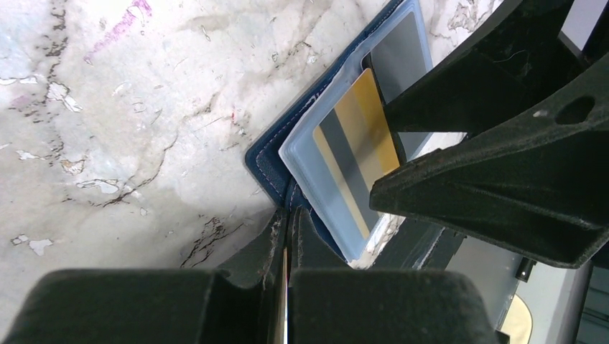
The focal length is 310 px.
[INFO] front-most of the surface at (304, 248), the surface at (501, 235): the surface at (304, 248)
[INFO] the surface at (263, 168) z-depth: 139 mm
[INFO] point-to-point distance the surface at (358, 82)–the surface at (120, 266): 132 mm
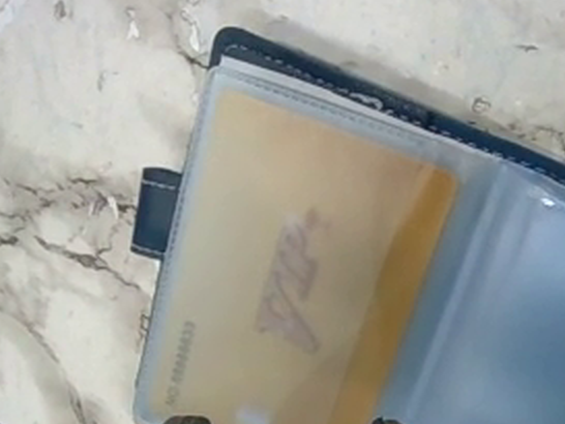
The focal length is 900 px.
[INFO] front-most of the surface at (460, 247), the surface at (274, 48): the surface at (460, 247)
[INFO] the surface at (352, 255) z-depth: 193 mm
[INFO] point-to-point distance the surface at (460, 247)–the surface at (412, 112): 31 mm
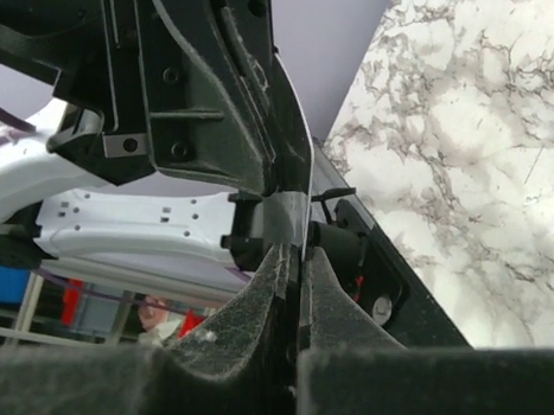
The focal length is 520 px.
[INFO] front-most of the surface at (64, 397), the surface at (470, 185): the surface at (64, 397)
[INFO] the surface at (444, 269) z-depth: 427 mm
[INFO] point-to-point distance the surface at (277, 107)–the surface at (52, 106): 281 mm
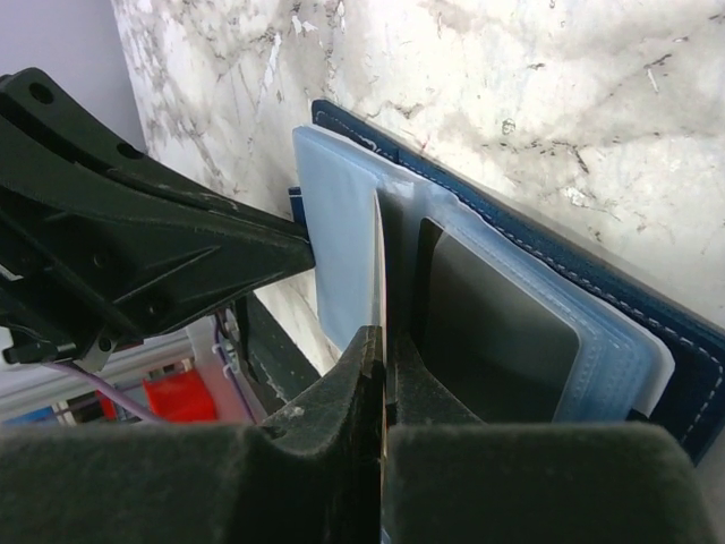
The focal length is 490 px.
[INFO] front-most of the surface at (51, 360), the surface at (574, 91): the surface at (574, 91)
[INFO] the surface at (474, 158) z-depth: 120 mm
[INFO] point-to-point distance the surface at (57, 173)–the surface at (574, 91): 163 mm
